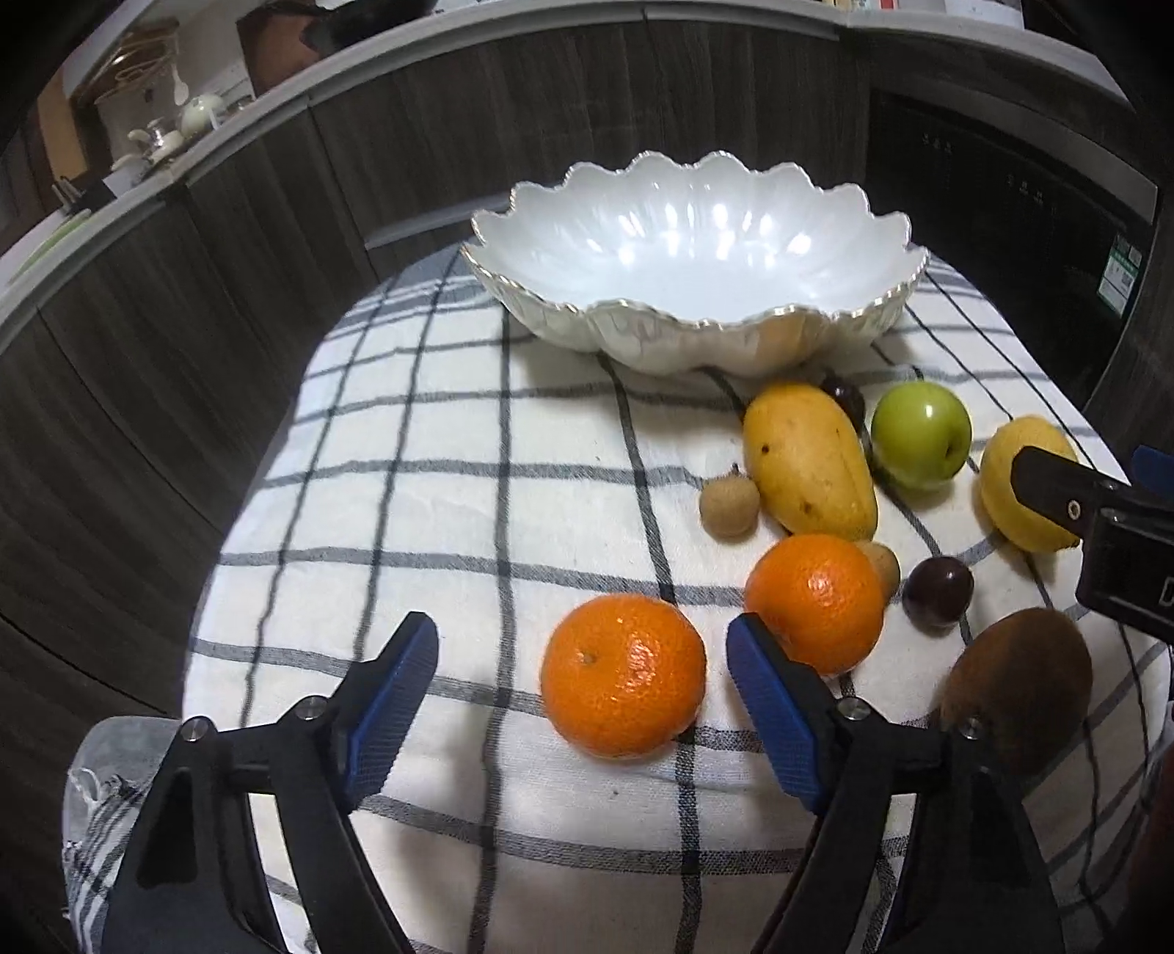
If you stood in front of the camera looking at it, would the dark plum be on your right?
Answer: No
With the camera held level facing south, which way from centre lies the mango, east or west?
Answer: West
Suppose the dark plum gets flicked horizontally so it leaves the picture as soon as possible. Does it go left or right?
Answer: Right
